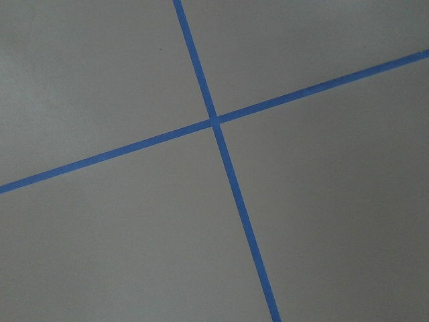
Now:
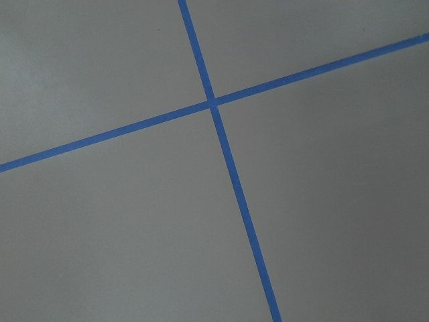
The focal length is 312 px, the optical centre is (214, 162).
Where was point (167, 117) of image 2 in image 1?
[171, 136]
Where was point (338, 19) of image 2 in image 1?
[339, 36]
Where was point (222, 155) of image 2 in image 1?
[225, 173]
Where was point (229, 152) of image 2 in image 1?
[232, 170]
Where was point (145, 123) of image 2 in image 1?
[148, 141]
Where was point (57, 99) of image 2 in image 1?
[61, 119]
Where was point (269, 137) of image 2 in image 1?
[271, 155]
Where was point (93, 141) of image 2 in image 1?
[97, 160]
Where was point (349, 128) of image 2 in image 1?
[351, 145]
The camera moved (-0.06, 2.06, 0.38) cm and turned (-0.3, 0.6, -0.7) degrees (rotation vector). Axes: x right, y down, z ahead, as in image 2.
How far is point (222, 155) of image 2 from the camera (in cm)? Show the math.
Match in image 1: (225, 173)
Lens distortion: small
With the camera's turn undone = (225, 173) rotated by (0.3, -0.6, 0.7) degrees = (222, 171)
Parallax in y = 171 - 155 = 16 px
Pixels from centre = 171 - 162 = 9 px
Depth = (focal length * move down - pixels from centre * move ahead) / parallax = (312 * 2.06 - 9 * 0.38) / 16 = (642.72 - 3.42) / 16 = 639.3 / 16 = 40.0 cm
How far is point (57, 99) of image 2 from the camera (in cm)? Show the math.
Match in image 1: (61, 119)
Lens distortion: small
With the camera's turn undone = (61, 119) rotated by (0.3, -0.6, 0.7) degrees = (57, 115)
Parallax in y = 115 - 99 = 16 px
Pixels from centre = 115 - 162 = -47 px
Depth = (focal length * move down - pixels from centre * move ahead) / parallax = (312 * 2.06 - (-47) * 0.38) / 16 = (642.72 - (-17.86)) / 16 = 660.58 / 16 = 41.3 cm
